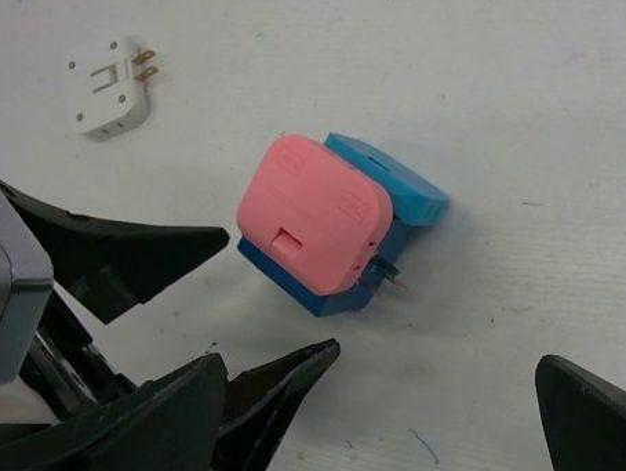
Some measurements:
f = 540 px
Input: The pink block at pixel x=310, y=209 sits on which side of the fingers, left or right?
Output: left
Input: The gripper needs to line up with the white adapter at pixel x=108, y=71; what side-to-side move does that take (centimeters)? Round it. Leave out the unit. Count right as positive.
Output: -19
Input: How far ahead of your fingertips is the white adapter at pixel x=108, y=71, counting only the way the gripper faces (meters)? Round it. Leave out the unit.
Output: 0.27
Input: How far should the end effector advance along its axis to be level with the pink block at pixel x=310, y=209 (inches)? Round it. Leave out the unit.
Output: 4
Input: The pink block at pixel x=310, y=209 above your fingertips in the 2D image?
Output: yes
